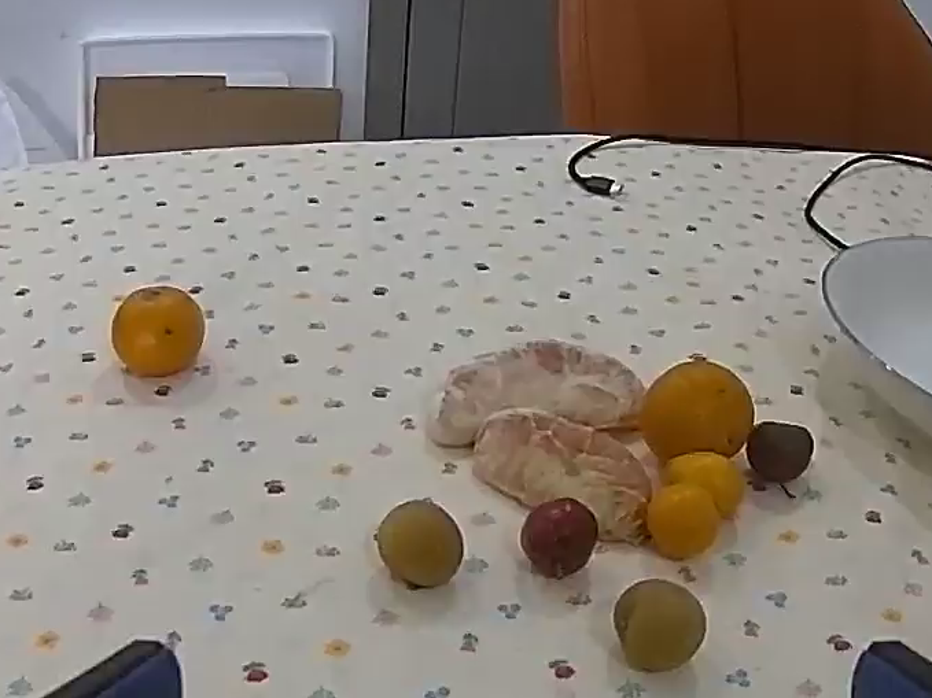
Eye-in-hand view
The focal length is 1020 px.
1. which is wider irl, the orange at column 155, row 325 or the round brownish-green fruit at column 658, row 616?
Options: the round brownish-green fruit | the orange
the orange
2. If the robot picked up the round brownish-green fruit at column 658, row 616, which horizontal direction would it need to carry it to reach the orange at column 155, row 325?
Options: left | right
left
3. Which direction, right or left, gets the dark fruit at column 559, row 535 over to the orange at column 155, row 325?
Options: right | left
left
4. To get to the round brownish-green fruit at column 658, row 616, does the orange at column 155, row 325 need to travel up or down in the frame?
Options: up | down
down
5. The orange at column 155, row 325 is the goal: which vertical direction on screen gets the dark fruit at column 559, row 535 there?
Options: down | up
up
